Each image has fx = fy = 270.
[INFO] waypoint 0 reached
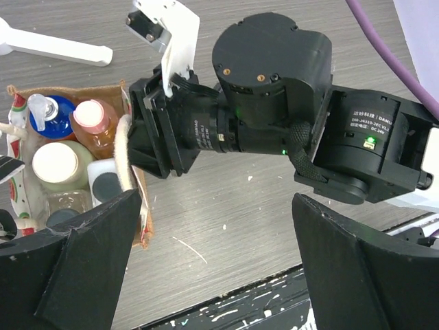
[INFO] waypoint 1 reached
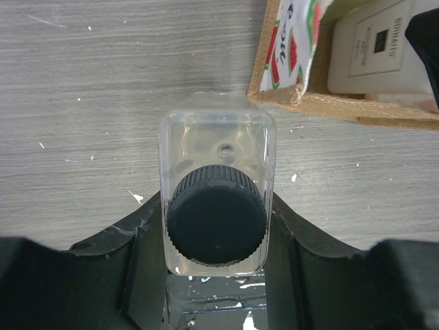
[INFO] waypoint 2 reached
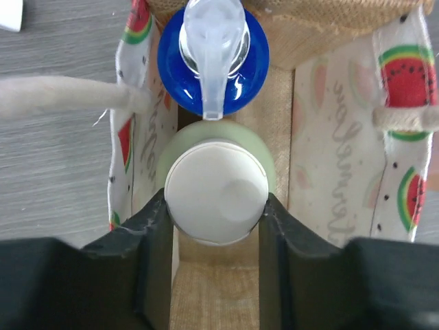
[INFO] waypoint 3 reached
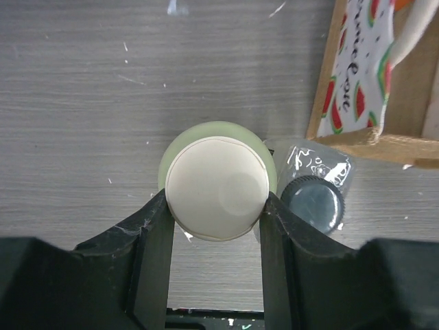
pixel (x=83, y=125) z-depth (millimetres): 338
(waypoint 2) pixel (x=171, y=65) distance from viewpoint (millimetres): 125
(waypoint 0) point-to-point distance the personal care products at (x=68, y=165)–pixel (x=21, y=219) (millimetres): 79
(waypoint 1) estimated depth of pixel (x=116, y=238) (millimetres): 81
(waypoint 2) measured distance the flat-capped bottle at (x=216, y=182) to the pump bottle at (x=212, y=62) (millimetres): 53
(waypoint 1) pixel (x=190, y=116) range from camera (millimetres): 98
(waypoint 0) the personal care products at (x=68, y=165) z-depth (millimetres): 313
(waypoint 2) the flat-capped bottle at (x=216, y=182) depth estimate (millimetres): 120
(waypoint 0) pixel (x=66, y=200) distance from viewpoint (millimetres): 302
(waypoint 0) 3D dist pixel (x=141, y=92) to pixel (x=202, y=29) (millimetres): 395
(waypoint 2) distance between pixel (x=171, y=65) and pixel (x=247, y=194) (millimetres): 69
